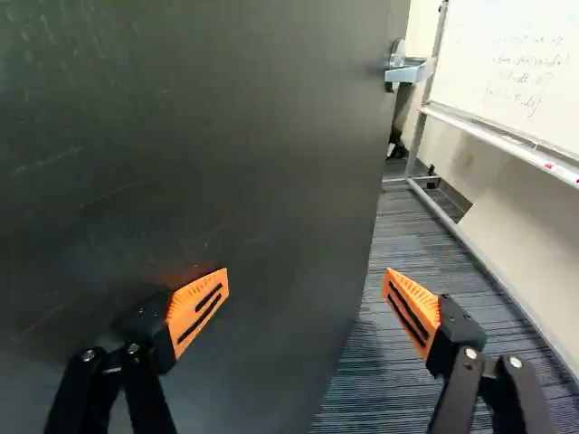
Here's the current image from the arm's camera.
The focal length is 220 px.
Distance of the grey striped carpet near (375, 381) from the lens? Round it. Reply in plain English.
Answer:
By my estimate, the grey striped carpet near (375, 381) is 82 cm from the camera.
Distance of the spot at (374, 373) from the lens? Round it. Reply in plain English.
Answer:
By my estimate, the spot at (374, 373) is 84 cm from the camera.
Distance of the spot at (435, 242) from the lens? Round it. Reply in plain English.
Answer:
By my estimate, the spot at (435, 242) is 137 cm from the camera.
